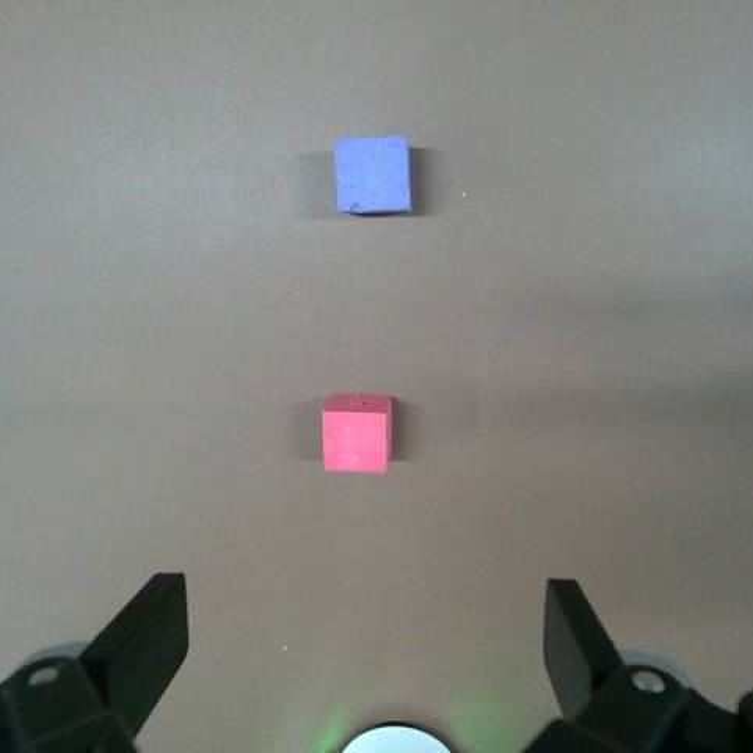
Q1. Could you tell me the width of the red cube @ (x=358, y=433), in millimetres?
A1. roughly 66 millimetres

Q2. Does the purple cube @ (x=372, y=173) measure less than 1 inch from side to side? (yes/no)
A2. no

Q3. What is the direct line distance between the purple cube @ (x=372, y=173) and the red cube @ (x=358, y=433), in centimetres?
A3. roughly 23.1 centimetres

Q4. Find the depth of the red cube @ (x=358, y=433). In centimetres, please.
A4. roughly 56.8 centimetres

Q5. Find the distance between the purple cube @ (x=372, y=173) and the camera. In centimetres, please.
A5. roughly 51.1 centimetres

